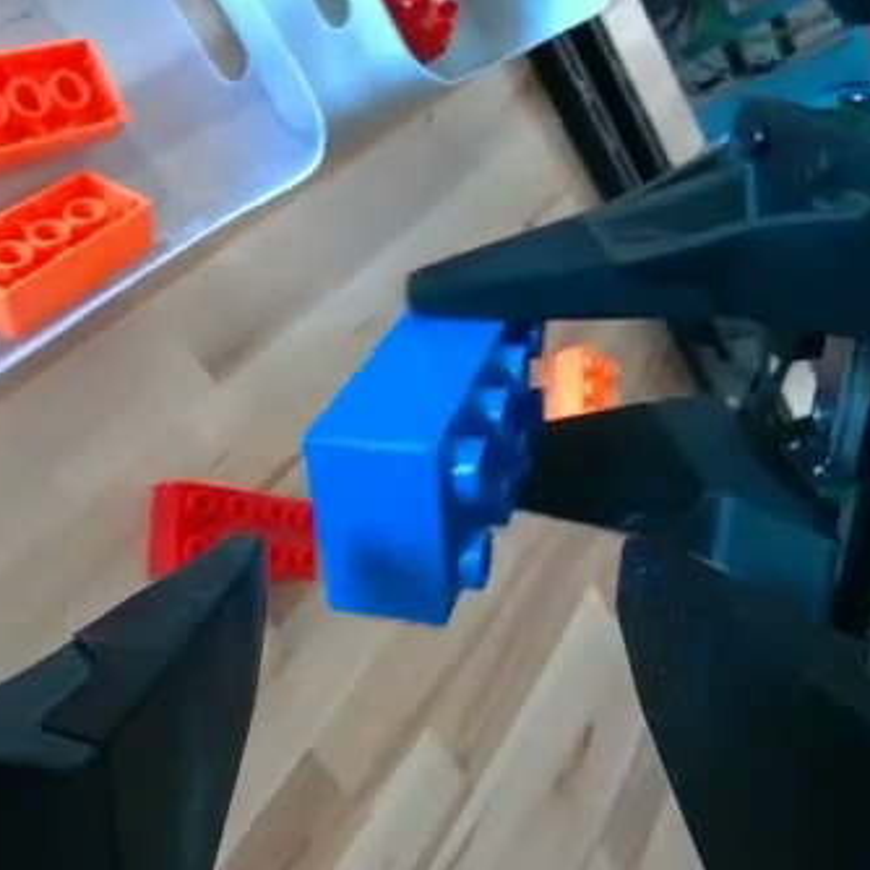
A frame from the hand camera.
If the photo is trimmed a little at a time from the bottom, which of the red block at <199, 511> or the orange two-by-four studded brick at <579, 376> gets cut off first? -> the red block
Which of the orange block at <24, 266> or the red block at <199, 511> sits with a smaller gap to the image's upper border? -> the orange block
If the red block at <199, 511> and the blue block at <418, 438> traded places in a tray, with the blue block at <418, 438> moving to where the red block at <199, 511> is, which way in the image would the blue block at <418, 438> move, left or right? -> left
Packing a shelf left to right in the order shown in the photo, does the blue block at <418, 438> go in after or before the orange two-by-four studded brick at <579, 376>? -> before
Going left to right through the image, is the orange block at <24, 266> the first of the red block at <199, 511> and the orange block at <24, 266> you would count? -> yes
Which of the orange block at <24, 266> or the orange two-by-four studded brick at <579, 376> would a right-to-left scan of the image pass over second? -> the orange block
